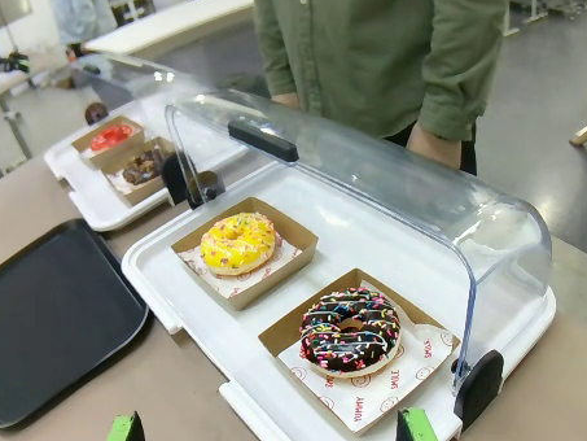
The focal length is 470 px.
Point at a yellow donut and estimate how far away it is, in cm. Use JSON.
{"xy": [240, 241], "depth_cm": 51.8}
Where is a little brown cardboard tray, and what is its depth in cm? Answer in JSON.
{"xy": [242, 289], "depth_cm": 48.4}
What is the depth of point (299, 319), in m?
0.45
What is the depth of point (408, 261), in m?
0.51
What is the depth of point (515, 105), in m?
2.24
